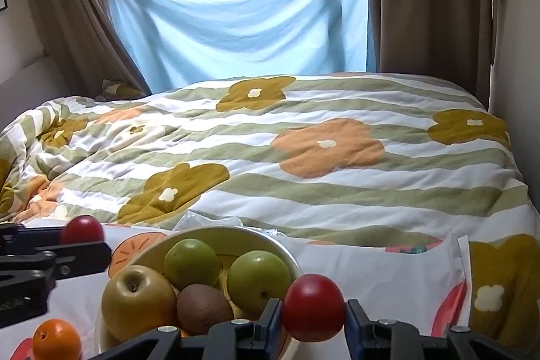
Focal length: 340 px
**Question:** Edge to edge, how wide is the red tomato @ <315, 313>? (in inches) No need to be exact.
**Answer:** Approx. 1 in

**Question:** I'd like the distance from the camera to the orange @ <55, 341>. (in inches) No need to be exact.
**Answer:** Approx. 9 in

